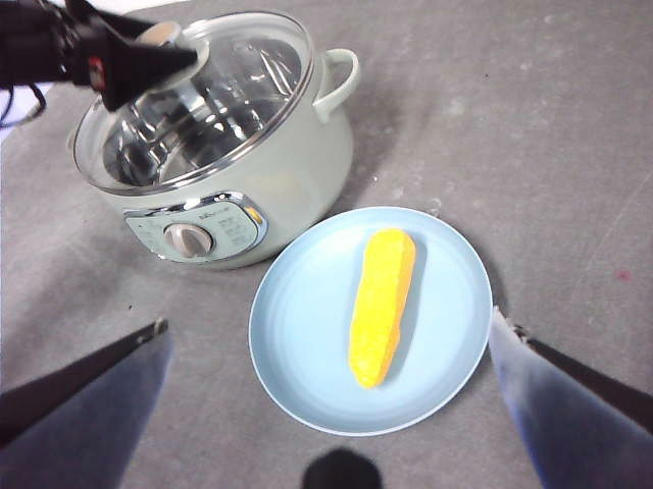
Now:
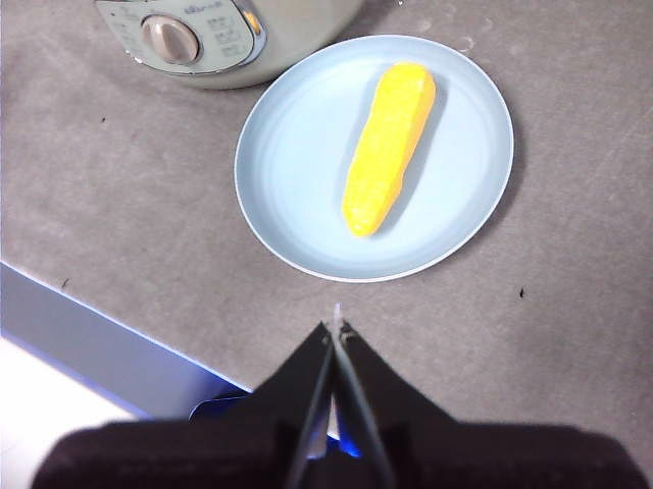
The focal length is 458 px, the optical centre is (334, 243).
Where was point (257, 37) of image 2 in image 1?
[260, 225]
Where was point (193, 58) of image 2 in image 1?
[208, 250]
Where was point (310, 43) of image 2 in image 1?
[304, 222]
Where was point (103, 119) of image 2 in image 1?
[130, 307]
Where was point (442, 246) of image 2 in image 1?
[446, 387]
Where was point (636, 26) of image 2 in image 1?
[574, 171]
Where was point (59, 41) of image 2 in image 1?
[91, 243]
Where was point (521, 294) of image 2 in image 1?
hidden
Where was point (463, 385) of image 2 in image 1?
out of view
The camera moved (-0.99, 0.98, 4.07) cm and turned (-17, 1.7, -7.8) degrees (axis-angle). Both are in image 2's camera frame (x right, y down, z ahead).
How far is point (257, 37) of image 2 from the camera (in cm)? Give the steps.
Same point in image 1: (260, 225)
Lens distortion: small
Corrected for the turn = (260, 225) rotated by (17, -1.7, 7.8) degrees = (254, 71)
Disparity in y = 71 - 37 = 34 px
Pixels from centre = 71 - 243 = -172 px
Depth = (focal length × move down - pixels from centre × move ahead) / disparity = (458 × 0.98 - (-172) × 4.07) / 34 = (448.84 - (-700.04)) / 34 = 1148.88 / 34 = 33.8 cm
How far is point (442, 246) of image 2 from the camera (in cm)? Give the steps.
Same point in image 1: (446, 387)
Lens distortion: small
Corrected for the turn = (446, 387) rotated by (17, -1.7, 7.8) degrees = (416, 259)
Disparity in x = 416 - 442 = -26 px
Pixels from centre = 416 - 334 = 82 px
Depth = (focal length × move right - pixels from centre × move ahead) / disparity = (458 × (-0.99) - 82 × 4.07) / (-26) = (-453.42 - 333.74) / (-26) = -787.16 / (-26) = 30.3 cm
